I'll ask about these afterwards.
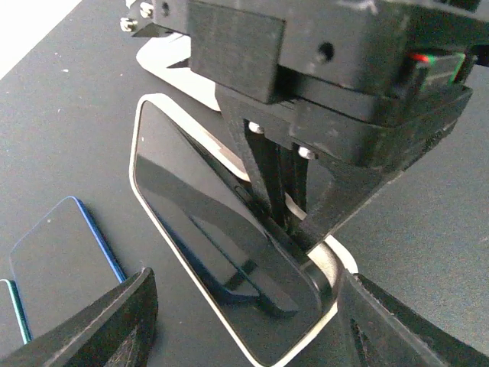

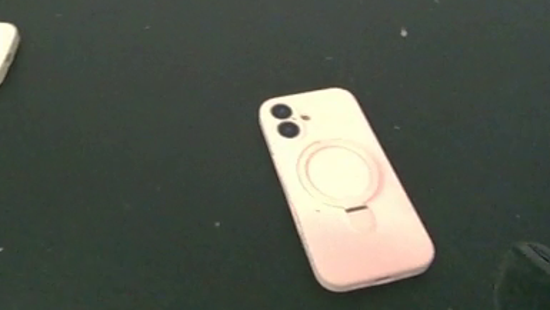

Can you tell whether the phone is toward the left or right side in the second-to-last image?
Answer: left
